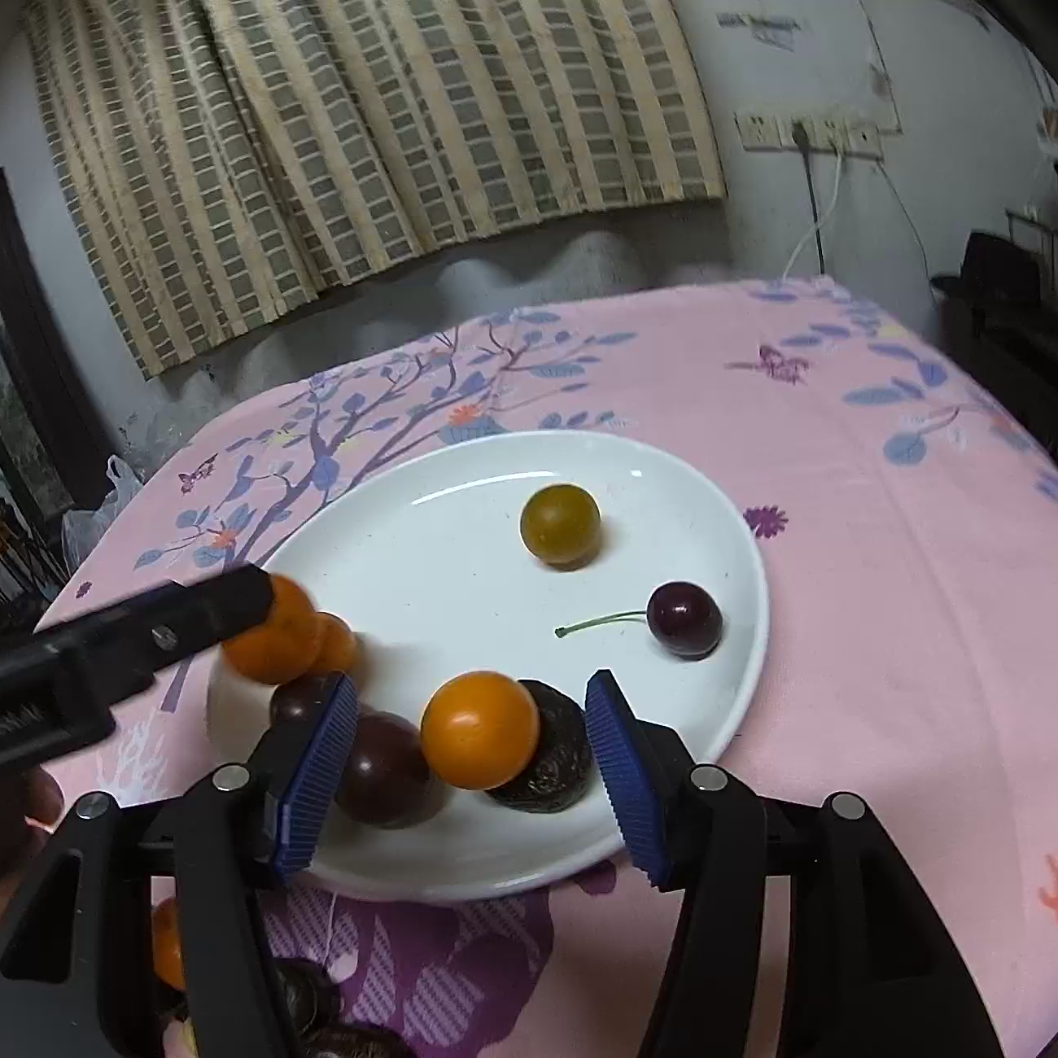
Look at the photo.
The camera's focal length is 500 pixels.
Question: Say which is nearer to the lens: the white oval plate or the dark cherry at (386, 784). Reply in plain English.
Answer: Going with the dark cherry.

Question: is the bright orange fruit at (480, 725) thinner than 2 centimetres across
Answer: no

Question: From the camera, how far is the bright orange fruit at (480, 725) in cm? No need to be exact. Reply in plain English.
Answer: Roughly 14 centimetres from the viewpoint.

